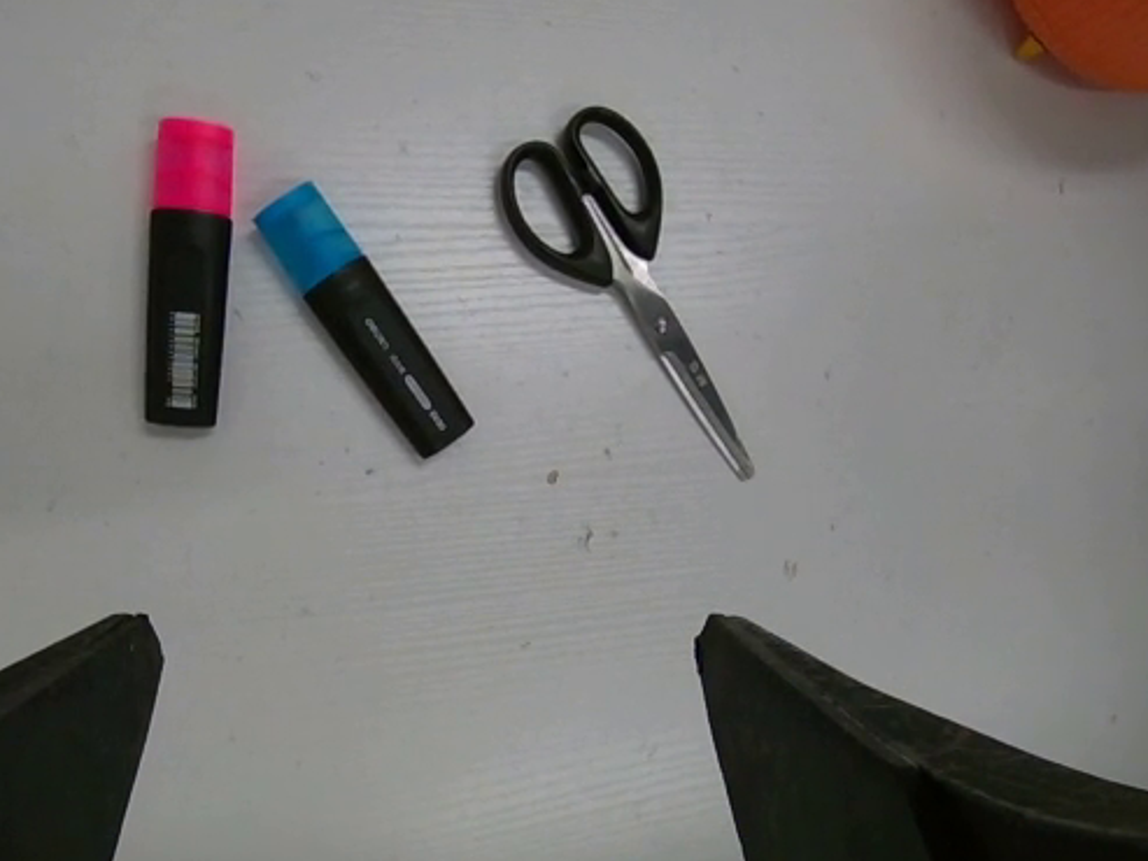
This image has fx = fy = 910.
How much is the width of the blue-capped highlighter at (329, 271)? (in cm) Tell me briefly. Approximately 2.5 centimeters.
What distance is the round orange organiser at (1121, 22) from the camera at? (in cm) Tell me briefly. It's 36.7 centimeters away.
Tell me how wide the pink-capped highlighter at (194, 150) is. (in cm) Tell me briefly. About 2.5 centimeters across.
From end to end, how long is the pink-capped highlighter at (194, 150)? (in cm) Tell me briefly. About 10.3 centimeters.
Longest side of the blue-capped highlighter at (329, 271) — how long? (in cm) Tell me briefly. Roughly 10.2 centimeters at its longest.
